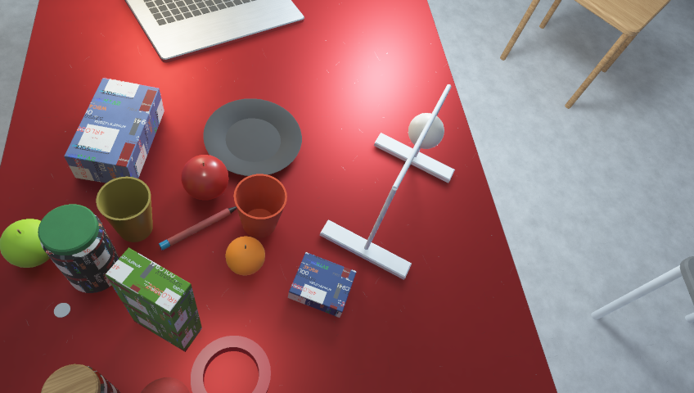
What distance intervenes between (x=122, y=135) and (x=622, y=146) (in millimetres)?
2153

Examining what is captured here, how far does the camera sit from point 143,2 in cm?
105.2

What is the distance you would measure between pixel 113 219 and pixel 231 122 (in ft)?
1.01

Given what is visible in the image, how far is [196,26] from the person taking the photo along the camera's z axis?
104.2cm

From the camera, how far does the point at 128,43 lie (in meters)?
1.00

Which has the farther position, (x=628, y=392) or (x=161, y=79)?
(x=628, y=392)

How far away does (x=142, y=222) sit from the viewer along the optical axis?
74.7 centimetres

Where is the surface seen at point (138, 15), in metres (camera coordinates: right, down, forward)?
(-0.426, -0.369, 1.029)

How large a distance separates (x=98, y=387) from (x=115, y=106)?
1.554ft

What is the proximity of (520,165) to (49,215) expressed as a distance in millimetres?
1828

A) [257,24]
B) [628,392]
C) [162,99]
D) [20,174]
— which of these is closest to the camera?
[20,174]

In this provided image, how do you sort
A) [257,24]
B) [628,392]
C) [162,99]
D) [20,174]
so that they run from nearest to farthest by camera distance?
[20,174] < [162,99] < [257,24] < [628,392]

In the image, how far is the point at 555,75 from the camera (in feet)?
7.95

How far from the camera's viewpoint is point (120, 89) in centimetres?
86.4

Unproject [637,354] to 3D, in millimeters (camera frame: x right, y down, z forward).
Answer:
(1007, 548, 1740)

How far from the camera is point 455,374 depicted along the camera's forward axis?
0.77 m

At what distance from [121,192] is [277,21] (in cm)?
53.1

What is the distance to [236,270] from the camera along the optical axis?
2.509ft

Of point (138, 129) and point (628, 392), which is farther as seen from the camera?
point (628, 392)

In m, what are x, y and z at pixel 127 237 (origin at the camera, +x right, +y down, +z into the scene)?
(-0.339, 0.064, 0.776)

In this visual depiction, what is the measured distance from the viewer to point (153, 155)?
2.892ft

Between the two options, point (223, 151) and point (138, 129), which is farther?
point (223, 151)

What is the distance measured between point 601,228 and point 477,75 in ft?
2.84
